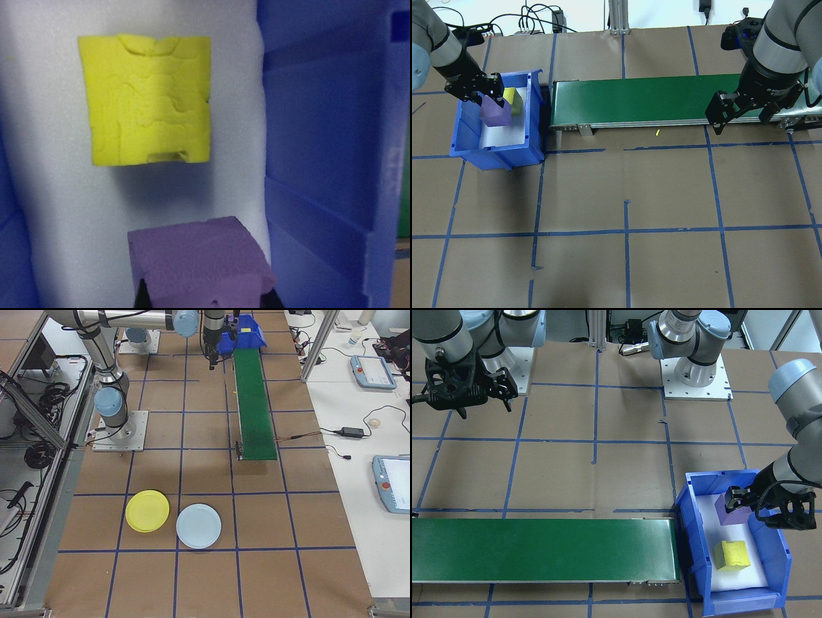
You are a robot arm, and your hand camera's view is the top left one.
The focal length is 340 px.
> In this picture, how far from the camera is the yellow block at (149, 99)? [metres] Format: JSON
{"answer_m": 0.161}
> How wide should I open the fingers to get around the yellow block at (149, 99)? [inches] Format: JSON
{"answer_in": 2.3}
